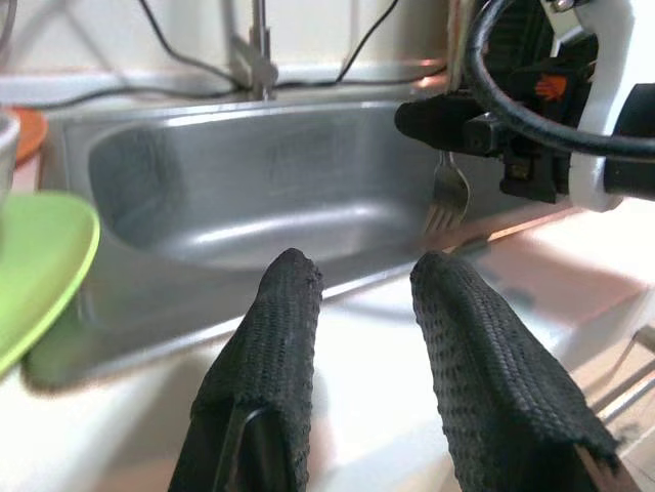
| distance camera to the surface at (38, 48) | 47.9 centimeters |
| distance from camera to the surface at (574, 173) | 16.4 centimeters |
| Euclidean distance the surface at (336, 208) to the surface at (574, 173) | 50.2 centimeters |
